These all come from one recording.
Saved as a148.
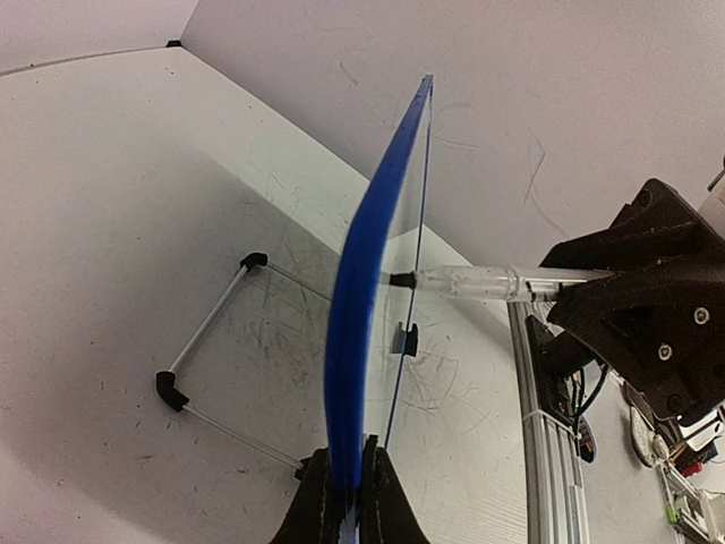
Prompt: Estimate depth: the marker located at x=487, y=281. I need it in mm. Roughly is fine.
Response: ~92 mm

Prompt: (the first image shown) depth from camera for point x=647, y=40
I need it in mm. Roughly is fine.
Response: ~405 mm

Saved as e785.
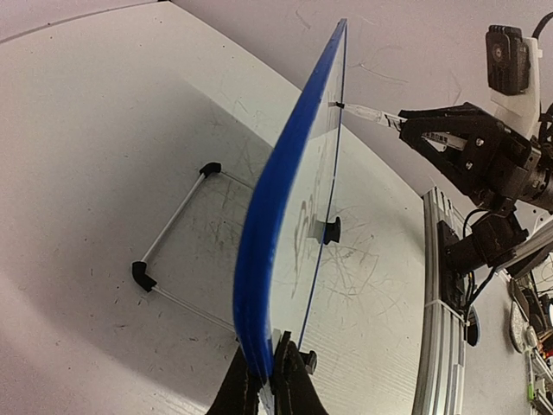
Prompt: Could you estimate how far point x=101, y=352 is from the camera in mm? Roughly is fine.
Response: ~166 mm

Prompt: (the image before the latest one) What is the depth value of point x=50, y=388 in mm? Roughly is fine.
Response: ~157 mm

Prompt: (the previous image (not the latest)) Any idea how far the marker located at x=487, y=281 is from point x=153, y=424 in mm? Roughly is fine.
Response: ~193 mm

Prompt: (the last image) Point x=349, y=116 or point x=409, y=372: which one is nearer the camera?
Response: point x=409, y=372

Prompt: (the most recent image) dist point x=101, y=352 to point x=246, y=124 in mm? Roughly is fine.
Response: ~321 mm

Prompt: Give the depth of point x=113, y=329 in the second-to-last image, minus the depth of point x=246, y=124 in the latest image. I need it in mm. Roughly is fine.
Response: -186 mm

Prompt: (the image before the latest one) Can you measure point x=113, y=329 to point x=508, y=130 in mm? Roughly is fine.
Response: ~567 mm

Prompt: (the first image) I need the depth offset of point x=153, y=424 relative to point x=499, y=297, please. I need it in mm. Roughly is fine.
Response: ~90 mm

